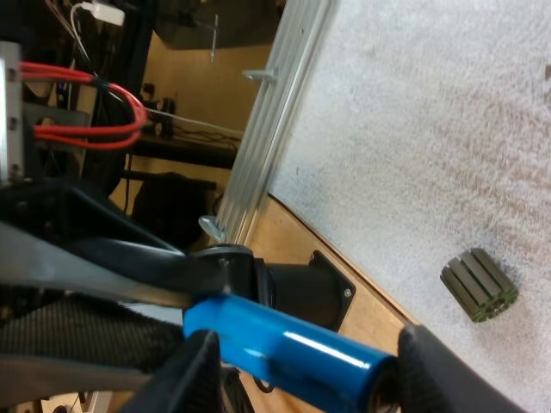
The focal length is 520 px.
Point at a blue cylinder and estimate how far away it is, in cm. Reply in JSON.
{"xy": [330, 370], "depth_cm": 11.9}
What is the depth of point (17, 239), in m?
0.153
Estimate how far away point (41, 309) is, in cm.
18.3
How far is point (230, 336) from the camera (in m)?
0.143
